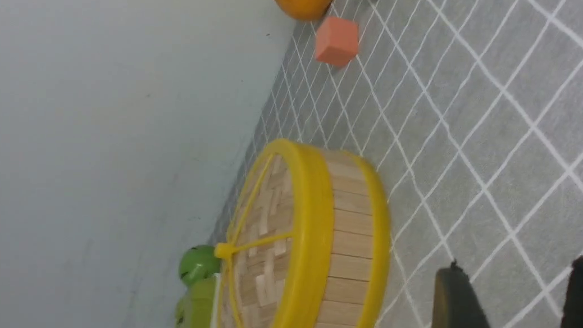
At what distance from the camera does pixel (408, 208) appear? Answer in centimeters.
approximately 40.0 centimeters
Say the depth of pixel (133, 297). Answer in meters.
approximately 0.942 meters
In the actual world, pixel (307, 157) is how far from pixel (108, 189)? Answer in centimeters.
approximately 52.3 centimeters
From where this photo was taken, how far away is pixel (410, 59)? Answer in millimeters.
approximately 429 millimeters
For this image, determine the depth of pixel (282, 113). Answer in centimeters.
approximately 75.3 centimeters
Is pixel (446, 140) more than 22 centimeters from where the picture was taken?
yes
